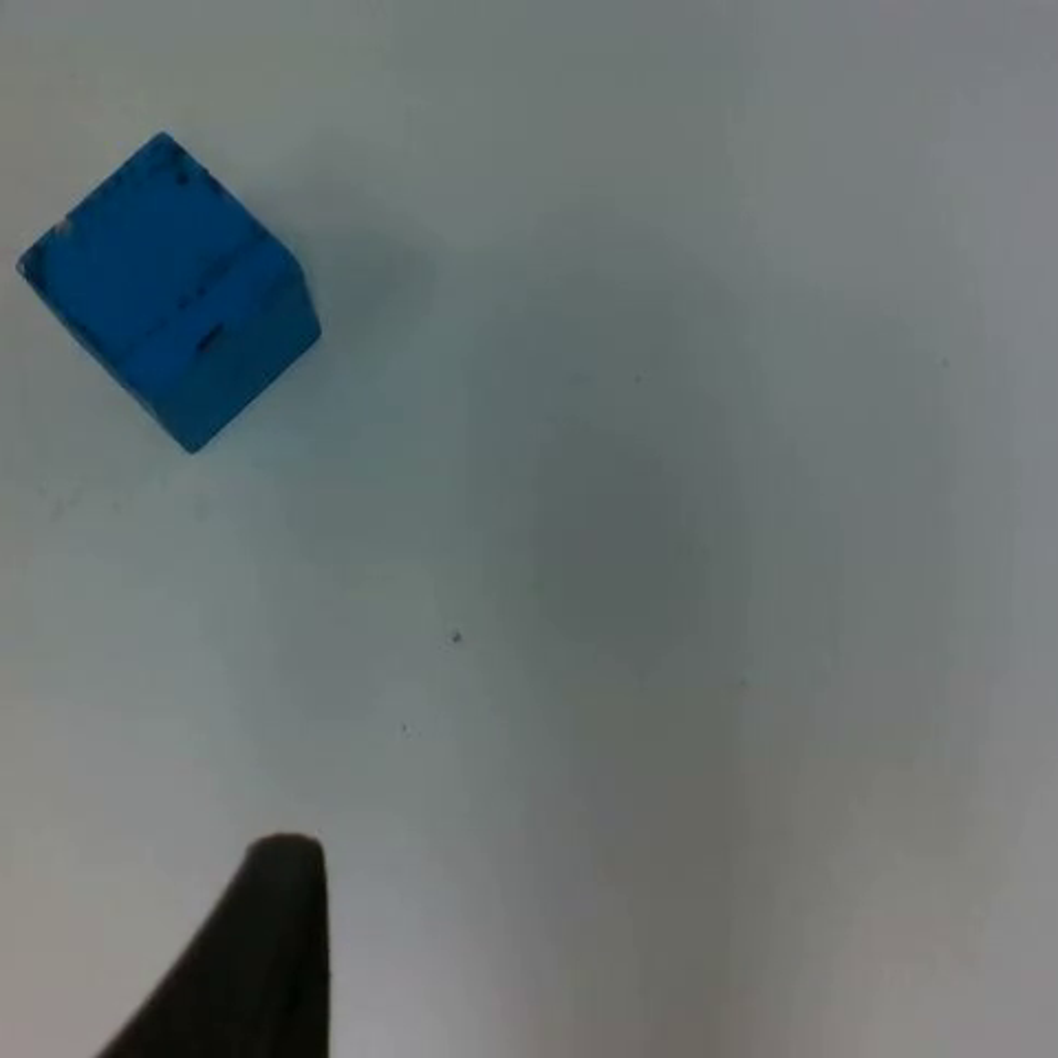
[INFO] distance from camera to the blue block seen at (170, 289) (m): 0.317
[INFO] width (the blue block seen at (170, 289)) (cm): 6.5
